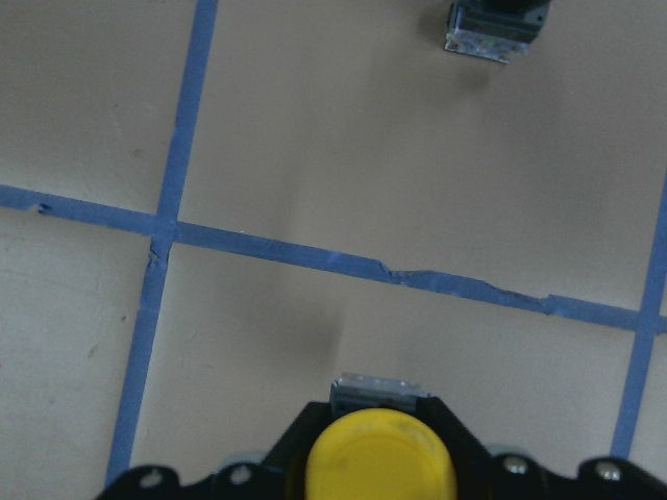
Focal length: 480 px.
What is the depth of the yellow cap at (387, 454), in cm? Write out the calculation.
True size ≈ 3.4 cm
Edges: (310, 454), (448, 454)
Size in the image = 448 - 310 = 138 px
Depth = focal length · true size / size in the image = 480 · 3.4 / 138 = 11.8 cm
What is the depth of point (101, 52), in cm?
22.4
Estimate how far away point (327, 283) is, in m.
0.231
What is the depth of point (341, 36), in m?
0.227
